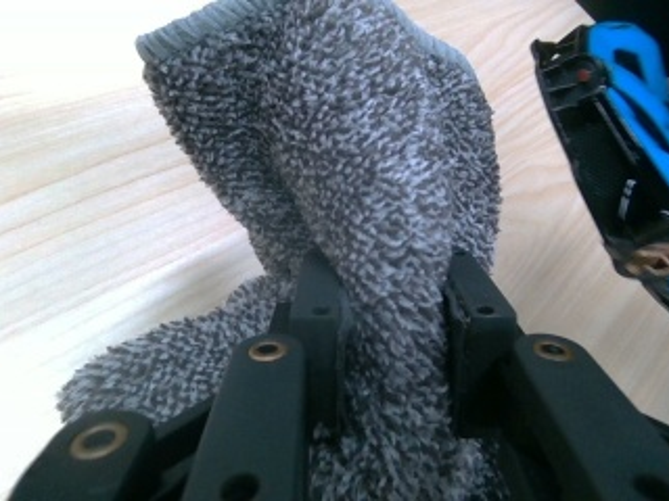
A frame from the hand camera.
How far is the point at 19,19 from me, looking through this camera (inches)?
Roughly 8 inches.
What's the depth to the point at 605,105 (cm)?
9 centimeters.
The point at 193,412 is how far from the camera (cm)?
About 7 centimeters.
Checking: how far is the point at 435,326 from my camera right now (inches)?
3 inches from the camera.
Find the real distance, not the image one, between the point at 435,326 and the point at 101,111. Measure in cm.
It's about 19 centimeters.
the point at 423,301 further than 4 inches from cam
no
